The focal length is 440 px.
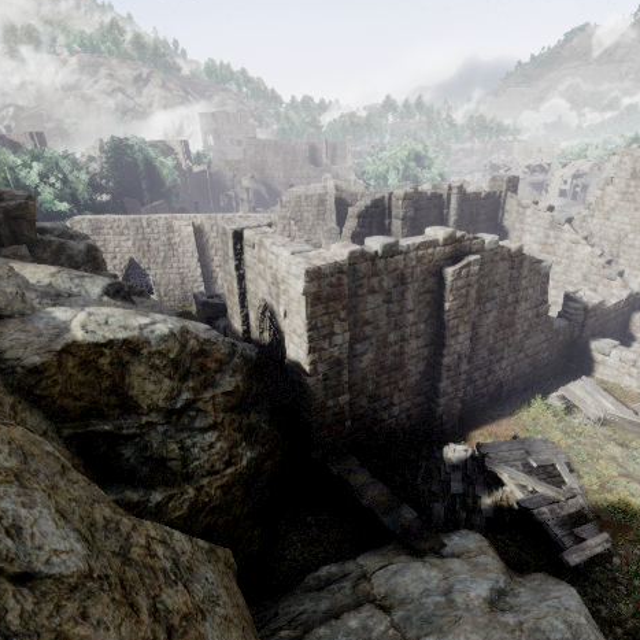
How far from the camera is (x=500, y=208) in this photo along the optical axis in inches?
1085

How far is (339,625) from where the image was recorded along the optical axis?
796cm

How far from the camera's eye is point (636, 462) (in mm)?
13524

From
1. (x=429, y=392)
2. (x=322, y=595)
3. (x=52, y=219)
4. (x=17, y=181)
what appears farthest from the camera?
(x=52, y=219)

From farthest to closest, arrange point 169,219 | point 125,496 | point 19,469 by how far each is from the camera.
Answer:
point 169,219
point 125,496
point 19,469

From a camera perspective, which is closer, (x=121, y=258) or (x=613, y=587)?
(x=613, y=587)

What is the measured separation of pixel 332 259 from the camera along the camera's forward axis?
11.2m

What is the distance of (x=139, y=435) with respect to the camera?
28.4 ft

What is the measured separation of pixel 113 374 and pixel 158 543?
11.1ft

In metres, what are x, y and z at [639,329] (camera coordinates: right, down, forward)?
(17.03, 0.51, 21.68)

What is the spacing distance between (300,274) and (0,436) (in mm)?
6729

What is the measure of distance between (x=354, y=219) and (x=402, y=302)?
1073 centimetres

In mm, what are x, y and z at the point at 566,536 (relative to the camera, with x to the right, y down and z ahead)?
(6425, 5637, 10390)

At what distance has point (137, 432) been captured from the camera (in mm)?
8661

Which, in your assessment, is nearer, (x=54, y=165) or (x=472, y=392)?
(x=472, y=392)

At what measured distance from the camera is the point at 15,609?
4.00 m

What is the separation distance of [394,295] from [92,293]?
8.05 m

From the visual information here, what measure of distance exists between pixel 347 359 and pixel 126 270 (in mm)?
26149

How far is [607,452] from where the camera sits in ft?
46.4

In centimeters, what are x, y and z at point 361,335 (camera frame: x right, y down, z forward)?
(125, 47, 1274)

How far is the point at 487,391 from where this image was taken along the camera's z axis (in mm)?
17205

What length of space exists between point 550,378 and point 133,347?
18052 mm

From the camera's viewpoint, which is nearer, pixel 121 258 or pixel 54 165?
pixel 121 258
